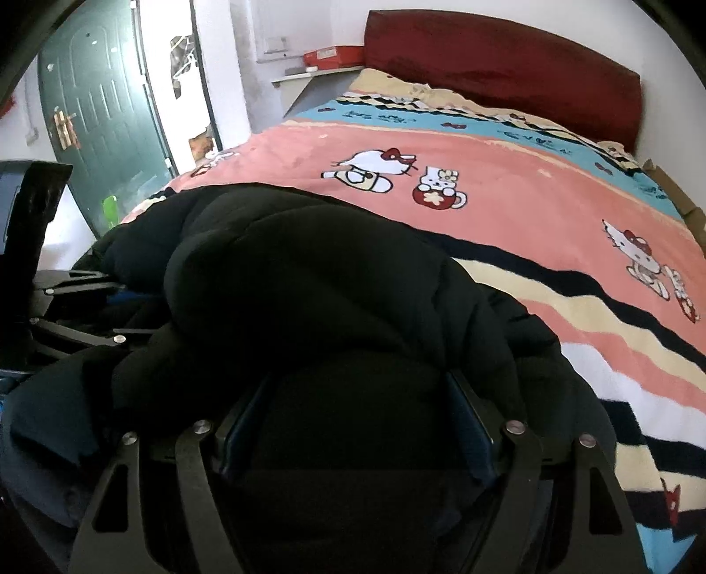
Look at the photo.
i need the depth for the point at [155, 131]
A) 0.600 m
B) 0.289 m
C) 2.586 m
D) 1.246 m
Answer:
D
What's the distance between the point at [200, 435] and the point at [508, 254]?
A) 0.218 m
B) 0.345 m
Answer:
B
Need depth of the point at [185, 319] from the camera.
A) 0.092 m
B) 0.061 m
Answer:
A
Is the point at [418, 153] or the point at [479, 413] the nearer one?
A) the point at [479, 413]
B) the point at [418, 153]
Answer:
A
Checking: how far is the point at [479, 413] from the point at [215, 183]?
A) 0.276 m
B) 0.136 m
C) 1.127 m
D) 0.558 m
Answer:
D
